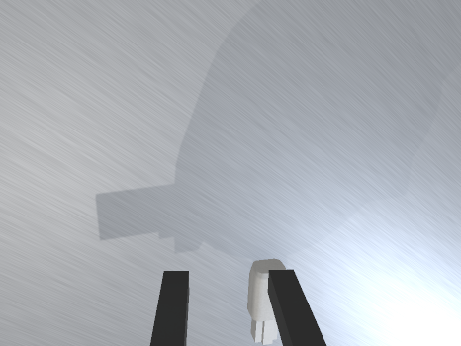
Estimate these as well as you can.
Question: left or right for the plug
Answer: right

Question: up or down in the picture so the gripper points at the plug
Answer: down

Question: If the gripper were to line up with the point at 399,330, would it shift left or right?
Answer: right

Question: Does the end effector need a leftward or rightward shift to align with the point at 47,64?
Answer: left

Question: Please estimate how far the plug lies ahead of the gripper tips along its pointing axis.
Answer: approx. 1.7 centimetres

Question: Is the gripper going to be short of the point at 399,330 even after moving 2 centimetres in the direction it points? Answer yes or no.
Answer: yes

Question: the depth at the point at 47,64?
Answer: approx. 13.2 centimetres

